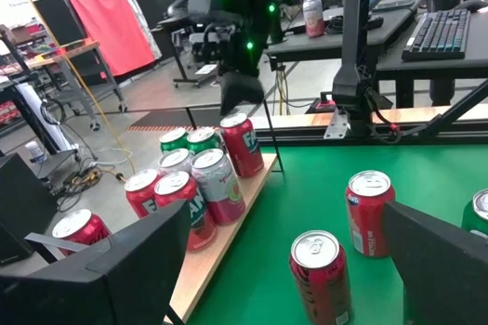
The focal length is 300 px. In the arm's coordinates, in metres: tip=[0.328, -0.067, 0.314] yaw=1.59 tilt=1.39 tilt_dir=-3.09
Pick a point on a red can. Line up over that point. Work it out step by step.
Red can: pixel (371, 190)
Going straight down, the gripper lands: below the image
Error right in the image ≈ 0.103 m
Error up in the image ≈ 0.235 m
Image right, in the arm's axes = (cos(yaw), sin(yaw)) = (cos(1.59), sin(1.59)) = (-0.019, 1.000)
Image up, in the arm's axes = (-sin(yaw), cos(yaw)) = (-1.000, -0.019)
Move = error right · image right + error up · image up = 0.103 · (-0.019, 1.000) + 0.235 · (-1.000, -0.019) = (-0.237, 0.099) m
Goal = tip + move = (0.328, -0.067) + (-0.237, 0.099) = (0.091, 0.032) m
Length of the move = √((-0.237)² + 0.099²) = 0.257 m
Lined up to begin with (within 0.02 m)? 0.257 ≥ 0.02, so no
